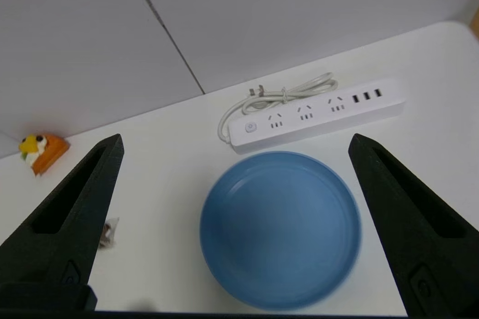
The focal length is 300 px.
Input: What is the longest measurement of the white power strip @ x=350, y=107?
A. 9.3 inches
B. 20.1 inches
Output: A
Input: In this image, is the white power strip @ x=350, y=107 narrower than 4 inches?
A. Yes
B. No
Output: A
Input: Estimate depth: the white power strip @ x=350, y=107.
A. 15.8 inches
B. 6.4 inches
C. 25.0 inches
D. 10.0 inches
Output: A
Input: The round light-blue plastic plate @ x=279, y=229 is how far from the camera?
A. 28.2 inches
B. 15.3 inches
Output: B
